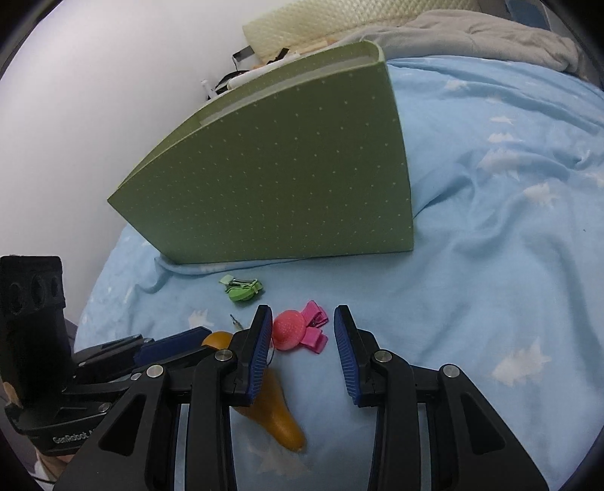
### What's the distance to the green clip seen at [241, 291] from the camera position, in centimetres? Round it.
15 centimetres

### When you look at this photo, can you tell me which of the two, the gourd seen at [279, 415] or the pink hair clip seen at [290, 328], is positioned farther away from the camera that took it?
The pink hair clip

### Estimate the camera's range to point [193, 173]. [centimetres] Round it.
12 centimetres

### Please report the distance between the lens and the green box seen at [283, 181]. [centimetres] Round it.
11 centimetres

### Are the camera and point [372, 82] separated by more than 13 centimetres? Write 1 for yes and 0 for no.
0

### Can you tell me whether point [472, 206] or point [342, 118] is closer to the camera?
Point [342, 118]

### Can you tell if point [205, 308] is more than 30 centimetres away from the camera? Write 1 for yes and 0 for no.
0

